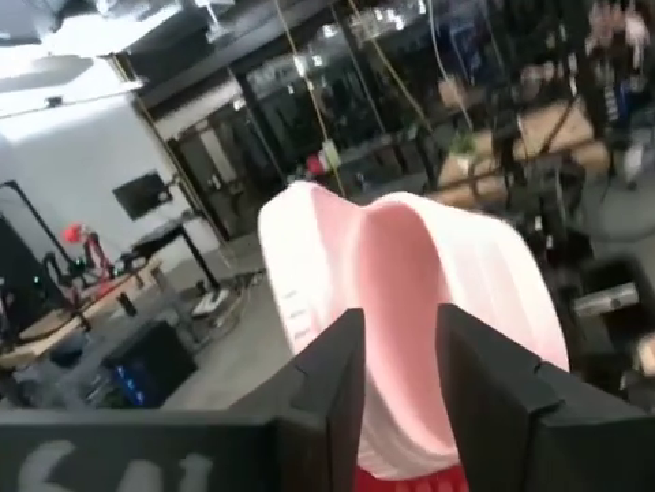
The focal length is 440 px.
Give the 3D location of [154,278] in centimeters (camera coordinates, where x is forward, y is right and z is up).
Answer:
(381.8, -143.7, -27.0)

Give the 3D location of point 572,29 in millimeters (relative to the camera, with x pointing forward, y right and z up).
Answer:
(2777, 1613, 1426)

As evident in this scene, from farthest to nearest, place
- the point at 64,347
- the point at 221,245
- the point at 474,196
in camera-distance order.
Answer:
1. the point at 221,245
2. the point at 64,347
3. the point at 474,196

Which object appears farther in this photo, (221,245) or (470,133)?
(221,245)

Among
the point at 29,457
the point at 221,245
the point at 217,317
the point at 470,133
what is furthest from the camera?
the point at 221,245

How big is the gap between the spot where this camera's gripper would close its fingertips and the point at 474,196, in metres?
1.82

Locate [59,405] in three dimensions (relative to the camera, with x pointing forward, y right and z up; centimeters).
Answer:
(311.2, -181.0, -108.0)

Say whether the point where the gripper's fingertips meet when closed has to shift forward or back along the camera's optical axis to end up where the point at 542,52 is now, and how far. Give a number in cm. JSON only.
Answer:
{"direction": "forward", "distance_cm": 283.8}

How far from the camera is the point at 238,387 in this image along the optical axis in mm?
2943

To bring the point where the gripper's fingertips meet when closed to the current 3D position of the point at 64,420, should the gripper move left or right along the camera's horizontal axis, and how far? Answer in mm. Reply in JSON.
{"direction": "left", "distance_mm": 40}

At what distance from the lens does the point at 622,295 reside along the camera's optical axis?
0.980ft

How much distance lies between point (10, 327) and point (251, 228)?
301.6 cm

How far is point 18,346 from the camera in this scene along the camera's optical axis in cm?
301.1

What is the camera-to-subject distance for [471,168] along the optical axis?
202.7cm

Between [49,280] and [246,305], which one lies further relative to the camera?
[246,305]

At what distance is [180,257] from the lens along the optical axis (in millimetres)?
4694

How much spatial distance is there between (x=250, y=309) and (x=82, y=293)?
131.5cm

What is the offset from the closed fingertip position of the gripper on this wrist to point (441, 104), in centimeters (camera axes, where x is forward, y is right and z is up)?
(307.2, 81.8, 105.3)

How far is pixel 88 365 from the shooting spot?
10.272 feet

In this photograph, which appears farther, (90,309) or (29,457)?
(90,309)

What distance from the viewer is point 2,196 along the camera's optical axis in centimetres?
368.7

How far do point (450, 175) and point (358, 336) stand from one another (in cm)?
210.7

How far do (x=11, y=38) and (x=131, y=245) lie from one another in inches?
69.56

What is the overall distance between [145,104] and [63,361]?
341.7cm

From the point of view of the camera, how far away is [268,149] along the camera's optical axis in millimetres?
5283

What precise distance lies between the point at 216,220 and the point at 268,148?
1295 mm

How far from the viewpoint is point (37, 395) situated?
3201 mm
